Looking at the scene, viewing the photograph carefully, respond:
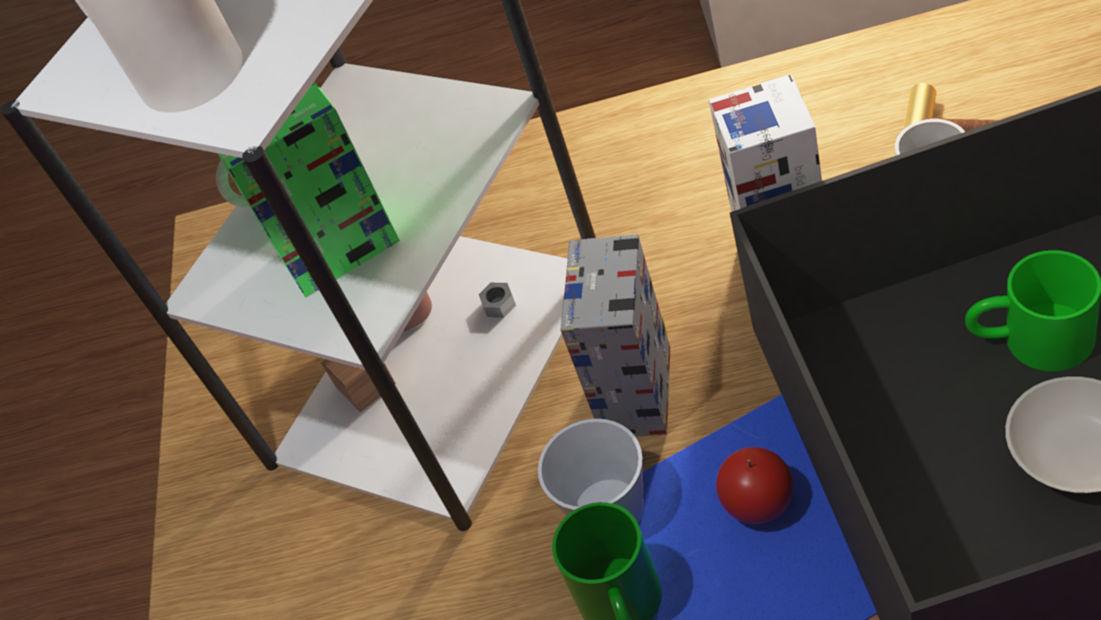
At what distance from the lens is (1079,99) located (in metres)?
1.192

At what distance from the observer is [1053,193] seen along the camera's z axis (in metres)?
1.277

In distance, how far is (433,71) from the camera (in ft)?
9.874

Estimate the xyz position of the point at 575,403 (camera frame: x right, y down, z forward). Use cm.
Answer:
(2.4, 8.9, 132.9)

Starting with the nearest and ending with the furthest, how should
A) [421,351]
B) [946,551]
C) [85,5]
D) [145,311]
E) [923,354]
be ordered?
[85,5], [946,551], [923,354], [421,351], [145,311]

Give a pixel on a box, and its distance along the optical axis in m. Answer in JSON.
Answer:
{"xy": [616, 333], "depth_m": 1.165}

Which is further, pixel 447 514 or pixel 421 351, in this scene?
pixel 421 351

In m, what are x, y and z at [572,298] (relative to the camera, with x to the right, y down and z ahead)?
(0.019, -0.010, 1.185)

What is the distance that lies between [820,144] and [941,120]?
0.601ft

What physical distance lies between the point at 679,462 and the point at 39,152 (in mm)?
602

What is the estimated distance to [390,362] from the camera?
4.613 ft

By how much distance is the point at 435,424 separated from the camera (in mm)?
1344

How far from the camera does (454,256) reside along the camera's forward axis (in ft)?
4.841

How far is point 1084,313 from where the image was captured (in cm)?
116.6

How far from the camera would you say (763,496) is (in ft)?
3.799

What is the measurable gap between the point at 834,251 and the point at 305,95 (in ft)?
1.647

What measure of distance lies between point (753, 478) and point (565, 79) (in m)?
1.844

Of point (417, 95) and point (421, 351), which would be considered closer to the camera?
point (417, 95)
